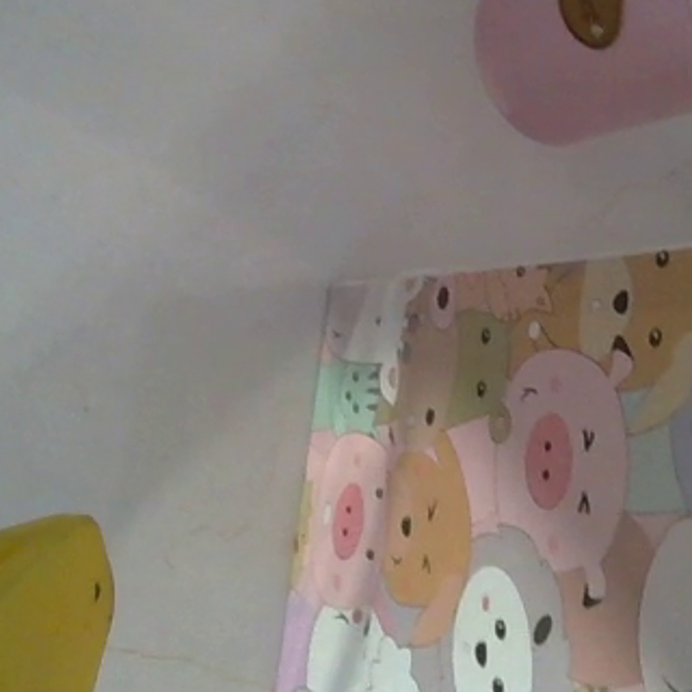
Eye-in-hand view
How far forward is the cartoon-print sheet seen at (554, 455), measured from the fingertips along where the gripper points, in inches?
4.5 inches

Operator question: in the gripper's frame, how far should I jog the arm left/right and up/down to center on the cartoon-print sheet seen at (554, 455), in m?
Right: 0.035 metres, down: 0.081 metres

